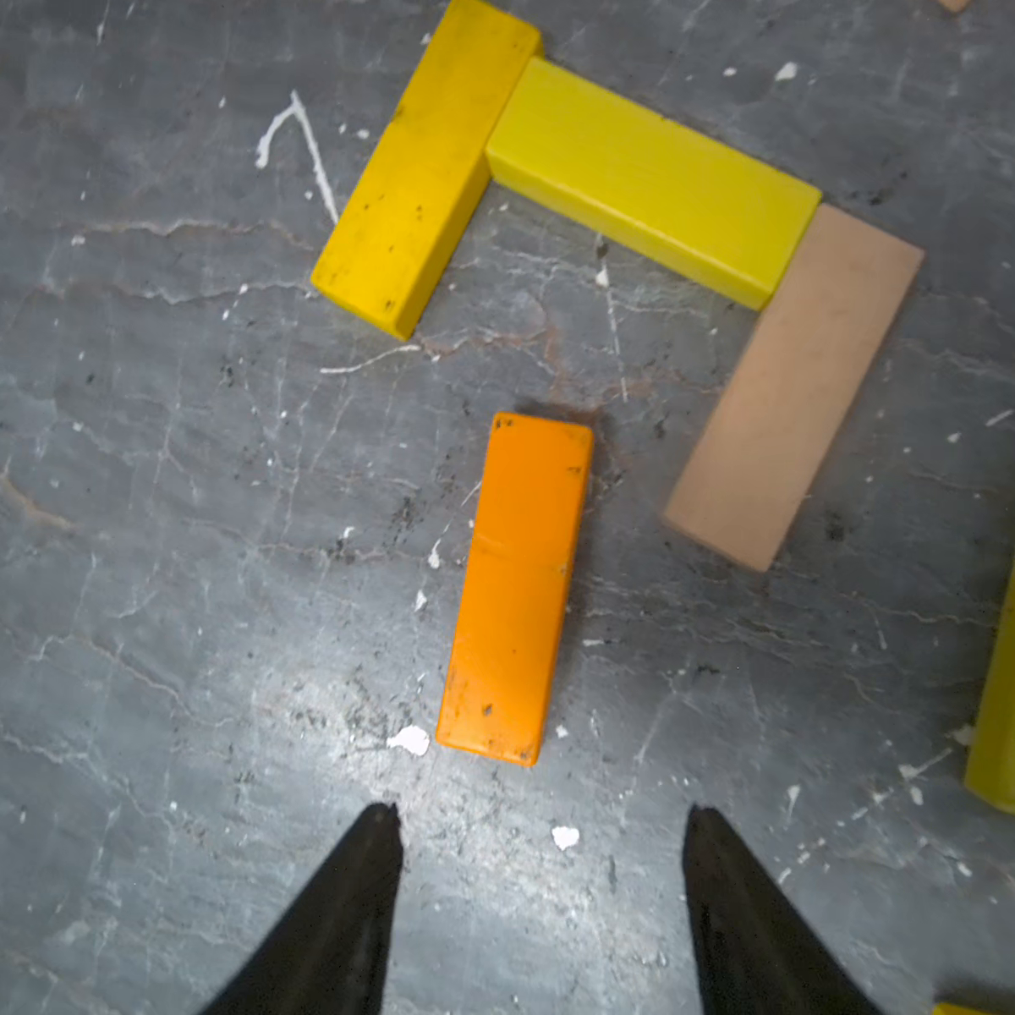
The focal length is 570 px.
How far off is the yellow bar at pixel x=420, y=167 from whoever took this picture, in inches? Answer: 6.4 in
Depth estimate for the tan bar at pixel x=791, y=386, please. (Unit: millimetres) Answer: 149 mm
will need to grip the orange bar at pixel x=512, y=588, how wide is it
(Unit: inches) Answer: 1.1 in
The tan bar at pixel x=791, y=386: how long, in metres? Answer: 0.089 m
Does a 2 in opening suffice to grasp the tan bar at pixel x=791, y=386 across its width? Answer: yep
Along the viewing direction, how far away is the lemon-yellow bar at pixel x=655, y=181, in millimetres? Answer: 155 mm
